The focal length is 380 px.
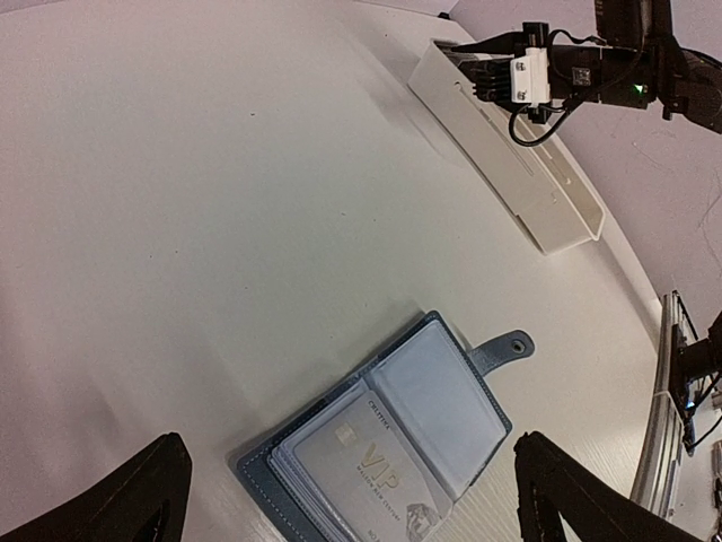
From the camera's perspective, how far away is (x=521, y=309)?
12.45 inches

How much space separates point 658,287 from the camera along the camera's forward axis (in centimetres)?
61.3

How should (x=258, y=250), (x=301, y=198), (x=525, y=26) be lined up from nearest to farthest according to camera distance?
(x=258, y=250) < (x=301, y=198) < (x=525, y=26)

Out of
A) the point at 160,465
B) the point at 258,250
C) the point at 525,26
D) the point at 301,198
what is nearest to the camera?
the point at 160,465

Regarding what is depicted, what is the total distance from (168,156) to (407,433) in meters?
0.214

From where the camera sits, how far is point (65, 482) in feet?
0.377

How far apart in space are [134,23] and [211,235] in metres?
0.220

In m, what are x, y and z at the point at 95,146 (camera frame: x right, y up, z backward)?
(-0.153, 0.071, -0.189)

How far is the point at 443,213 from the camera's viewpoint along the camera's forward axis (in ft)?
1.043

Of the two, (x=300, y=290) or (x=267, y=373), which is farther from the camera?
(x=300, y=290)

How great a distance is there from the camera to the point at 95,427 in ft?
0.438

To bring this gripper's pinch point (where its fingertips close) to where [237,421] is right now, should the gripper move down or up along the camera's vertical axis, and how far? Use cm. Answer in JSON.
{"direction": "down", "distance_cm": 2.2}

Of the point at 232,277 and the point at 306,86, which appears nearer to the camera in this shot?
the point at 232,277

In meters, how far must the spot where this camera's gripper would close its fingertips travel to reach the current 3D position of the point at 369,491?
0.098

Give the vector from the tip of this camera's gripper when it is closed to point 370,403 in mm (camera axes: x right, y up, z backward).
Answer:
(11, -20, -100)

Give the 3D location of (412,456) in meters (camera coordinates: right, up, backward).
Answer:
(0.034, -0.105, -0.191)

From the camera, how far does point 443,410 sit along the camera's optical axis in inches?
8.47

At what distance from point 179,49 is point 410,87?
24.4 cm

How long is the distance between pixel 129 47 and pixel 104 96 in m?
0.062

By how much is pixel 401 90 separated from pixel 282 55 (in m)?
0.137

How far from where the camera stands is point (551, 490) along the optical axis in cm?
7.1

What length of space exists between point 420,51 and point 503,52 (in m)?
0.194

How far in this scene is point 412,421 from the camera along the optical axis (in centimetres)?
20.2

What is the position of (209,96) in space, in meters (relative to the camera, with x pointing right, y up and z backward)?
(-0.103, 0.123, -0.250)

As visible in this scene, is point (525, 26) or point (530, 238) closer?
point (525, 26)

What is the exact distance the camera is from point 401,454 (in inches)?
7.42

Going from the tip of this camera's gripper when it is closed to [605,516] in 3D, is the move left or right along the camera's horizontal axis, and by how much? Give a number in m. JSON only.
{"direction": "right", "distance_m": 0.048}
